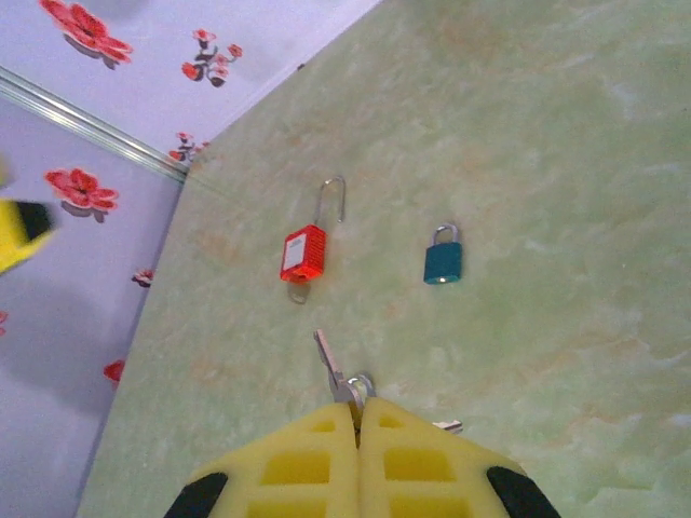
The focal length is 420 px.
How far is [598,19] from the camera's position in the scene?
0.882ft

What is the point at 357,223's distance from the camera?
37.0 centimetres

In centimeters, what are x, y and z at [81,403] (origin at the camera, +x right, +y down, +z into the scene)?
(-44.3, 23.8, 69.1)

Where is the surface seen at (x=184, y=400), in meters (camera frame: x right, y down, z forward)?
(-0.189, 0.162, 0.479)

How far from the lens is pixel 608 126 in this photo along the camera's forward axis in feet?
0.780

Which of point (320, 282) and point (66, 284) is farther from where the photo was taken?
point (66, 284)

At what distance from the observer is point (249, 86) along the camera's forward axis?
0.651 meters

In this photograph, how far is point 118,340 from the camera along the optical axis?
0.750 metres

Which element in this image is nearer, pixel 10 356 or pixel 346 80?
pixel 346 80

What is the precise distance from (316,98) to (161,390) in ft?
1.373

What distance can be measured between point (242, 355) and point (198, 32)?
447mm

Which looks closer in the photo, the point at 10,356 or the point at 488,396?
the point at 488,396

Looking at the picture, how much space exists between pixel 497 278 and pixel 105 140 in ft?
2.612

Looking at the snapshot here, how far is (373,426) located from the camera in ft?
0.244

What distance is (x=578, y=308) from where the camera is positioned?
21.3 cm

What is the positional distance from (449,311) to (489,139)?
0.416 ft

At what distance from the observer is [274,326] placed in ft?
1.323
